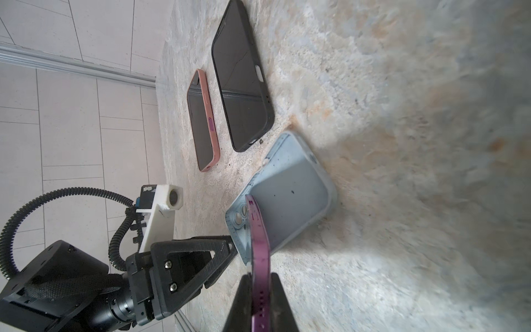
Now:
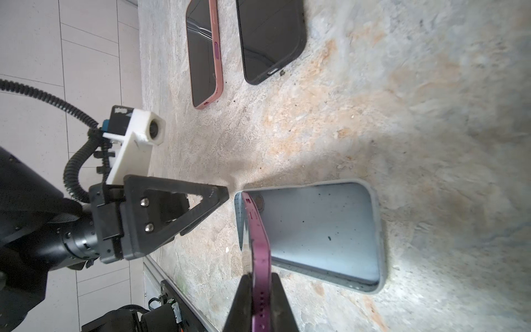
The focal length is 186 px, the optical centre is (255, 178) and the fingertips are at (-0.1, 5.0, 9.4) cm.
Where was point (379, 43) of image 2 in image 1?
[328, 118]
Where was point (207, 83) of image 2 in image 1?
[208, 150]
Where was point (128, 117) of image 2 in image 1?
[153, 192]
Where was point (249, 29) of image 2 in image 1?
[230, 108]
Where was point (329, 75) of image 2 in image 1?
[296, 144]
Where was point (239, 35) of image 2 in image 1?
[224, 112]
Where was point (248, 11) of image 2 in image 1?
[228, 94]
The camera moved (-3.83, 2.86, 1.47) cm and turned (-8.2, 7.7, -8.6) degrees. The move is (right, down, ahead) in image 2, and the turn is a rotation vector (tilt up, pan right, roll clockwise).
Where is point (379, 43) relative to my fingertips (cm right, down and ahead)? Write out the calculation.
Same point in image 1: (328, 118)
Lens distortion: small
Corrected for the turn = (328, 118) rotated by (8.2, -7.7, 8.6) degrees = (314, 101)
Disparity in x = 314 − 379 = -65 px
Pixels from centre = 314 − 255 = 59 px
Depth = (focal length × move right − pixels from centre × move ahead) ÷ disparity = (186 × (-3.83) − 59 × 1.47) ÷ (-65) = (-712.38 − 86.73) ÷ (-65) = -799.11 ÷ (-65) = 12.3 cm
Right of the camera ≈ 8.2 cm
Down from the camera ≈ -8.4 cm
Offset = (right, down, depth) − fingertips = (8.2, -8.4, 12.3) − (-0.1, 5.0, 9.4) = (8.3, -13.4, 2.9) cm
Would the fingertips close on that exact spot? no
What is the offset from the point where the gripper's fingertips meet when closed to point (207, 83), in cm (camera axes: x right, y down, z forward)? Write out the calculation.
Same point in image 1: (208, 150)
Lens distortion: small, but non-square pixels can throw off triangulation
Estimated depth ≈ 26.0 cm
Right of the camera ≈ -6.8 cm
Down from the camera ≈ -12.4 cm
Offset = (right, down, depth) − fingertips = (-6.8, -12.4, 26.0) − (-0.1, 5.0, 9.4) = (-6.7, -17.4, 16.6) cm
Would the fingertips close on that exact spot? no
